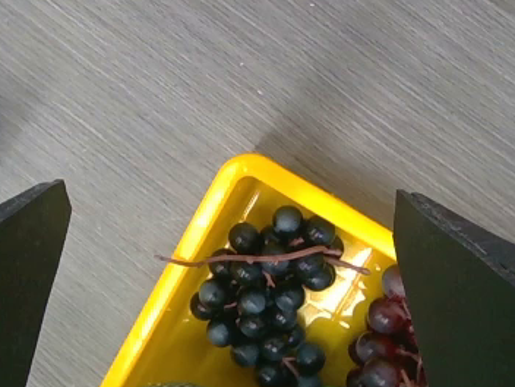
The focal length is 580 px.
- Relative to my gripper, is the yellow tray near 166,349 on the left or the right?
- From what I can see, left.
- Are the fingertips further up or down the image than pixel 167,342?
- The fingertips are further up in the image.
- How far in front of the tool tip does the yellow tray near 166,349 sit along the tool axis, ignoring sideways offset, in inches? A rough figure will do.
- Roughly 2 in.
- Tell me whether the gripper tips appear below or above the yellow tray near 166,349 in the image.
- In the image, the gripper tips are above the yellow tray near 166,349.
